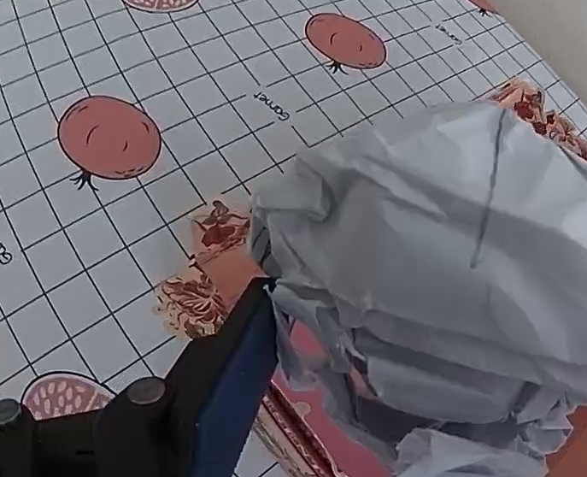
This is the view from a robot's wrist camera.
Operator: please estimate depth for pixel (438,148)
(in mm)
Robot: 85 mm.
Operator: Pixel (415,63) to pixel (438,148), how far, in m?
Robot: 0.388 m.
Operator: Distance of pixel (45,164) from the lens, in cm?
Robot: 31.2 cm.
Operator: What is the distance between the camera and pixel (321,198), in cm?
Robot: 9.4 cm.
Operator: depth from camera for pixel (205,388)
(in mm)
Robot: 89 mm.
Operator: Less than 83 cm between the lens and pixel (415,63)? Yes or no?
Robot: Yes.
